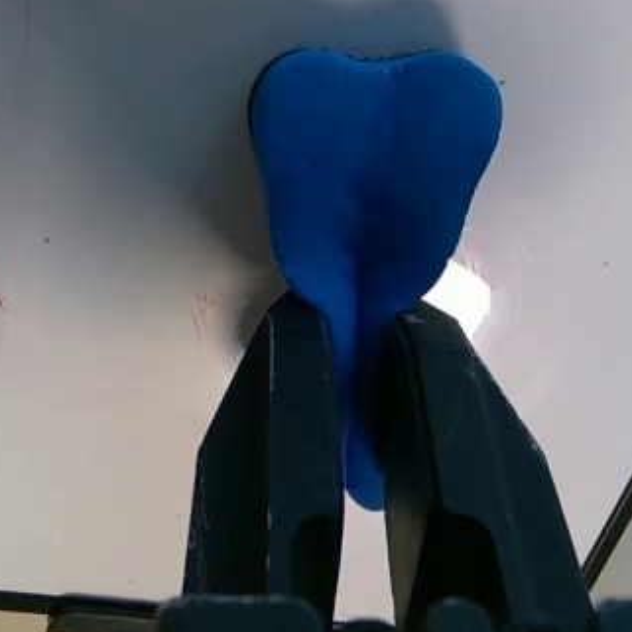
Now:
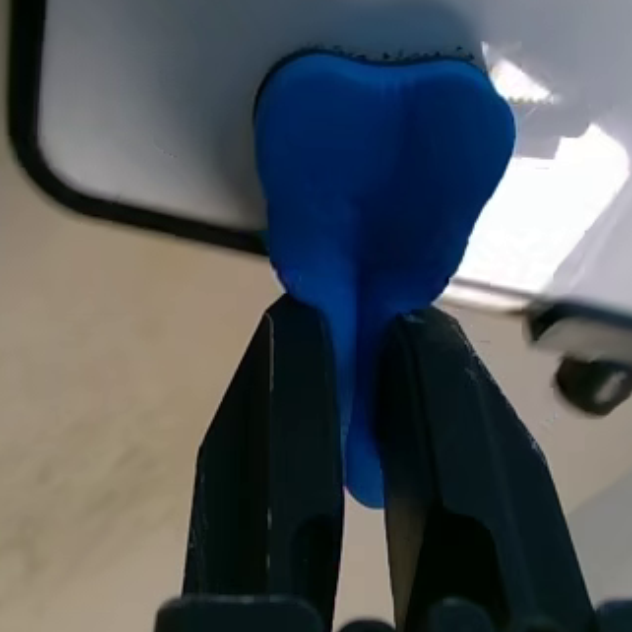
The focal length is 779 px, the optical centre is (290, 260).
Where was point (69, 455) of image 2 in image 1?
out of view
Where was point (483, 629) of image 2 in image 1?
on the gripper
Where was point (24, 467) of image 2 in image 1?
out of view
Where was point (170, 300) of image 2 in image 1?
out of view
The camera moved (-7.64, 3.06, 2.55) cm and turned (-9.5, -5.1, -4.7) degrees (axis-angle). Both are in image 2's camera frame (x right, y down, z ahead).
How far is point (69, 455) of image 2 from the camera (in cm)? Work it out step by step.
Match in image 1: out of view, so can't triangulate
Estimated depth ≈ 16.7 cm
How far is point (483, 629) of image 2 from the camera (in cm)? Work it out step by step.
Match in image 1: it moves with the camera, so can't triangulate
Estimated depth ≈ 6.3 cm
